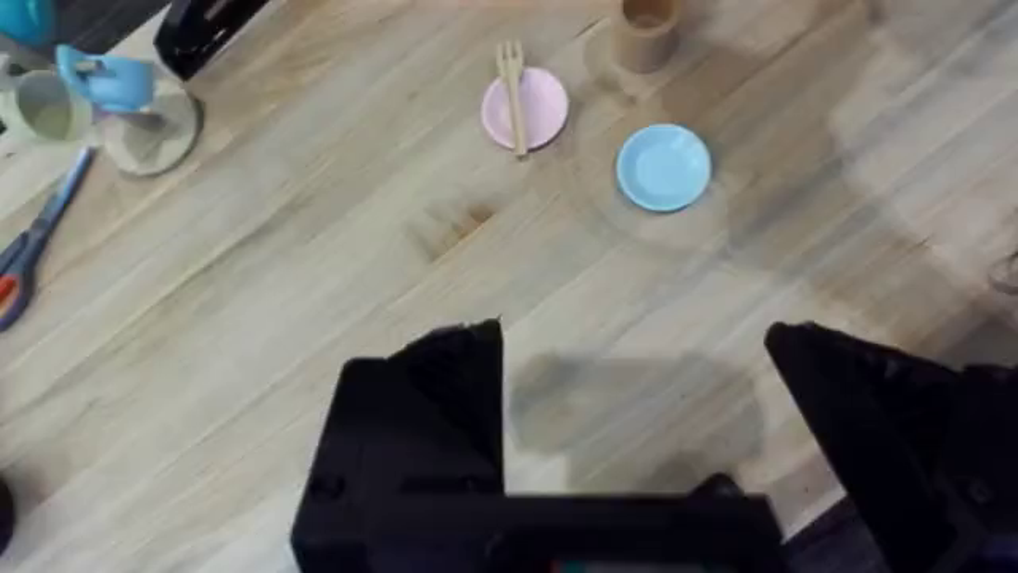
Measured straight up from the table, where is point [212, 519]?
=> roughly 0.0 cm
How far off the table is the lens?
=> roughly 50.0 cm
